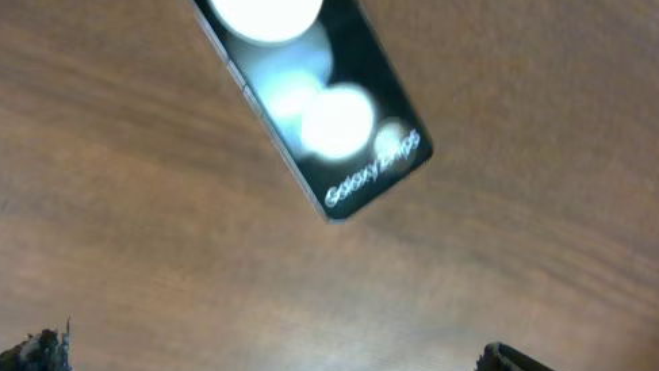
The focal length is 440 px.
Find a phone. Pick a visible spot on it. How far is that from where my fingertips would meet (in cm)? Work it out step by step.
Where the fingertips would meet: at (275, 365), depth ~ 9.5 cm
Phone: at (284, 23), depth ~ 21.3 cm
Ahead = object depth - fingertip depth = 21.3 - 9.5 = 11.8 cm
Right of the fingertips ~ 0.3 cm
Down from the fingertips ~ -12.4 cm
Straight-line distance = sqrt(ahead**2 + right**2 + down**2) = sqrt(11.8**2 + 0.3**2 + (-12.4)**2) = 17.1 cm
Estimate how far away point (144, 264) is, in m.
0.212
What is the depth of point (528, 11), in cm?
25.0
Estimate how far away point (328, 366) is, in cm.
24.0
